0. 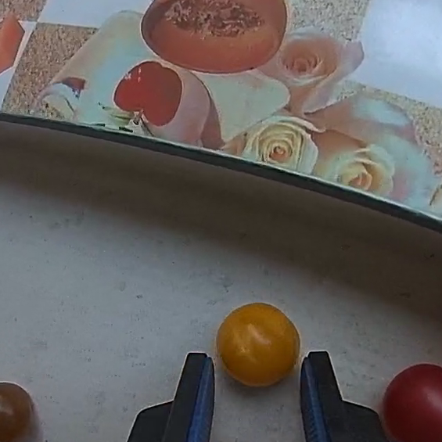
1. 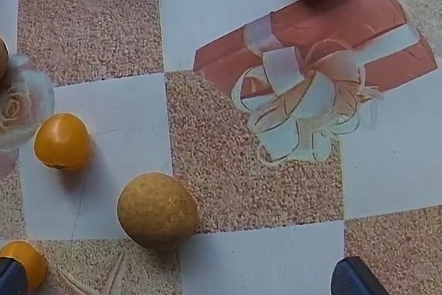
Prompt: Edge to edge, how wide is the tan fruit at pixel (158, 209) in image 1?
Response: 1.0 inches

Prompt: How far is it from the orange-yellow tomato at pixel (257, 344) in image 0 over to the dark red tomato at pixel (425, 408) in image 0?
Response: 1.8 inches

